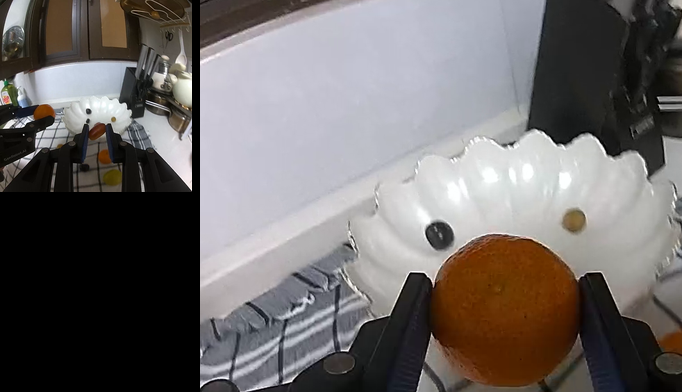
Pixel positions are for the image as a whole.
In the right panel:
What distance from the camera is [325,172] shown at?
460 mm

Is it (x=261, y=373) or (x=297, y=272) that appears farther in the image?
(x=297, y=272)

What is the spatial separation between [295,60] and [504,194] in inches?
10.30

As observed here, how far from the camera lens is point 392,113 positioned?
0.477 m

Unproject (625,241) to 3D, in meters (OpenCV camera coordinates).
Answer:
(0.163, 0.042, 0.355)

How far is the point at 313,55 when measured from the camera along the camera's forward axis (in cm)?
40.3

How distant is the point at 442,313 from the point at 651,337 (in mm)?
54

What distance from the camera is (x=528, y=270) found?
111 mm

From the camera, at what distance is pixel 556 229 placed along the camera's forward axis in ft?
1.348

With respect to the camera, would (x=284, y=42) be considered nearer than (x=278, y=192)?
Yes

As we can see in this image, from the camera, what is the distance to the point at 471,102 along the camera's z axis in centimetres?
52.9

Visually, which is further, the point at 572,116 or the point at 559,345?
the point at 572,116

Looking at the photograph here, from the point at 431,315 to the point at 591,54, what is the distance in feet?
1.164

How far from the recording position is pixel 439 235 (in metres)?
0.420

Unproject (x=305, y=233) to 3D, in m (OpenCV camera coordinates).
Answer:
(-0.150, 0.042, 0.452)

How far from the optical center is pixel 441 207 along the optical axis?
1.481 ft

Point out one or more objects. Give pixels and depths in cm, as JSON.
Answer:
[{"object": "white scalloped bowl", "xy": [510, 189], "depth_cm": 45.9}]

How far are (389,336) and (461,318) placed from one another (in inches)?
0.90
